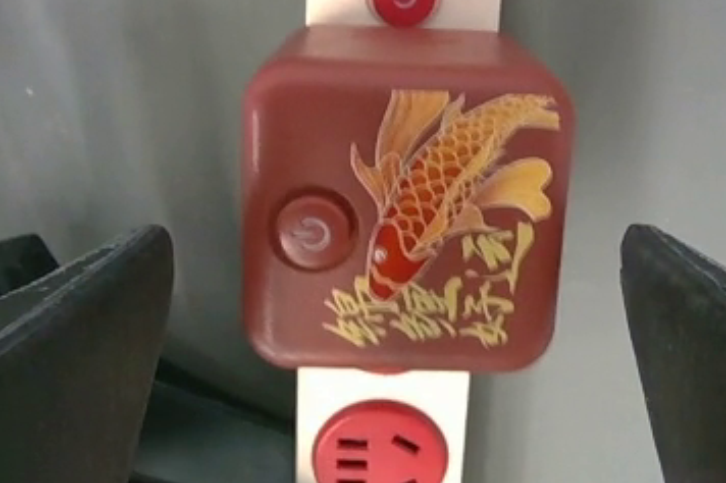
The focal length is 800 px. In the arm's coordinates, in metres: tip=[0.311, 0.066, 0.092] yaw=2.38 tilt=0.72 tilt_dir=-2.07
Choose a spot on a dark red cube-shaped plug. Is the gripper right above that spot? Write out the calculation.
Dark red cube-shaped plug: at (408, 151)
Spot straight below the gripper: (395, 241)
Gap right in the image ≈ 0.005 m
Gap up in the image ≈ 0.020 m
Image right, in the arm's axes = (cos(yaw), sin(yaw)) = (cos(2.38), sin(2.38)) = (-0.724, 0.690)
Image up, in the arm's axes = (-sin(yaw), cos(yaw)) = (-0.690, -0.724)
Move = gap right × image right + gap up × image up = 0.005 × (-0.724, 0.690) + 0.020 × (-0.690, -0.724) = (-0.017, -0.011) m
Goal = tip + move = (0.311, 0.066) + (-0.017, -0.011) = (0.294, 0.055) m
Distance to move = √((-0.017)² + (-0.011)²) = 0.02025 m
Lined up (within 0.02 m)? 0.02025 ≥ 0.02, so no
